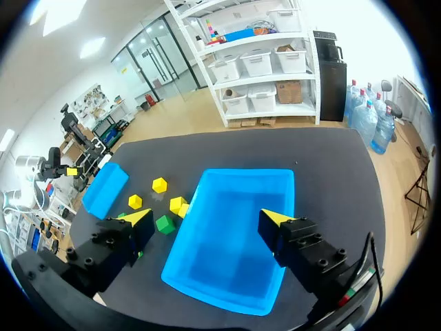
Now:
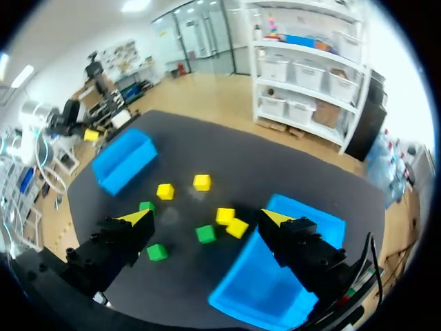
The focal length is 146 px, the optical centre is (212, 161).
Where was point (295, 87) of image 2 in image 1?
[250, 79]
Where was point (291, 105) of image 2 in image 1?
[252, 97]
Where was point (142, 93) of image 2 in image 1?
[120, 133]
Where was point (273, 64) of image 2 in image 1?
[223, 66]
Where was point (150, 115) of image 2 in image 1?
[123, 148]
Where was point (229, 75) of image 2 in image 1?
[194, 91]
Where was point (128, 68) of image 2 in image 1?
[101, 113]
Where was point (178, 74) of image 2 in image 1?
[148, 105]
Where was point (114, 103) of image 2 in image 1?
[96, 149]
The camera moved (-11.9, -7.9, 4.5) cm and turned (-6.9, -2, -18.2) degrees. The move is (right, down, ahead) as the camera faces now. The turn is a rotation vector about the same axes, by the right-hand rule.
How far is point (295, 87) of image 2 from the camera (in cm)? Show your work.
Match in image 1: (250, 79)
Lens distortion: too large to triangulate
Estimated depth: about 103.4 cm
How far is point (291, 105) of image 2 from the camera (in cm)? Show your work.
Match in image 1: (252, 97)
Lens distortion: too large to triangulate
Estimated depth: about 122.3 cm
